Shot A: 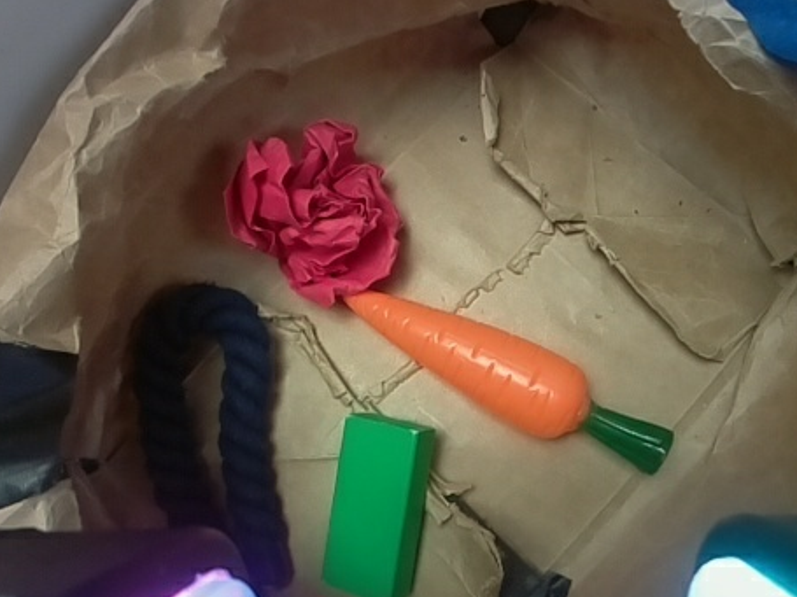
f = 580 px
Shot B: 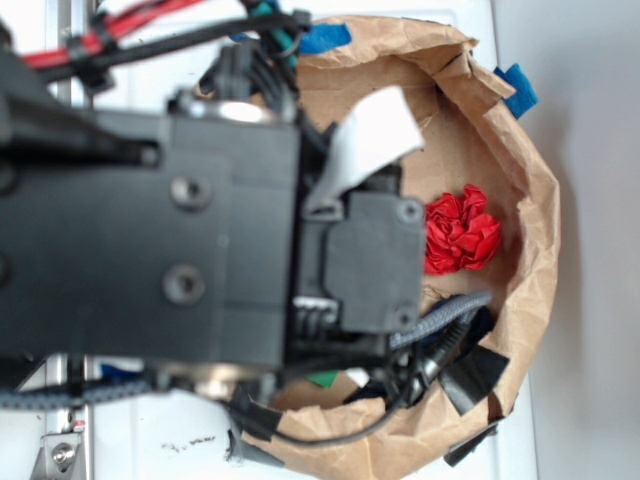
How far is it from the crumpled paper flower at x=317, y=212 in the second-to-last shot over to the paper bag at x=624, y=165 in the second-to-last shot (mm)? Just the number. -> 126
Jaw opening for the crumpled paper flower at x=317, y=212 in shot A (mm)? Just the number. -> 54
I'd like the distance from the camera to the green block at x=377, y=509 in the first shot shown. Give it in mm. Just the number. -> 196
